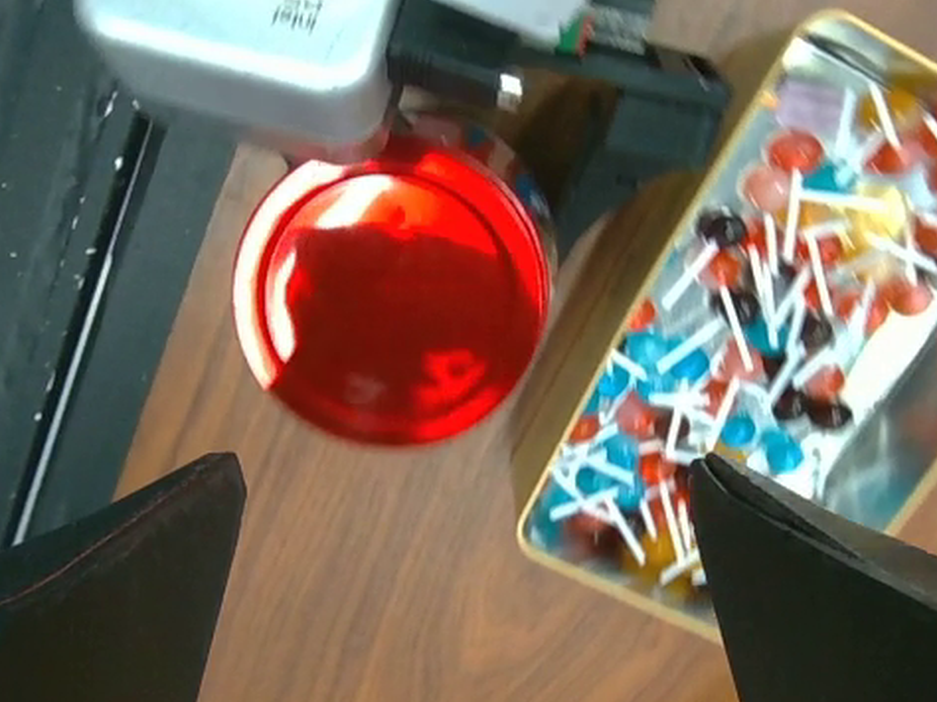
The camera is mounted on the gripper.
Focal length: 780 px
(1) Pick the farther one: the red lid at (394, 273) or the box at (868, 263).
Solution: The box is the farther one.
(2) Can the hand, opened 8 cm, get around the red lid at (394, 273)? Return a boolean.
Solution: True
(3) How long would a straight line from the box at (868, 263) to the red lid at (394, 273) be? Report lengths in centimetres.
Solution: roughly 19.4 cm
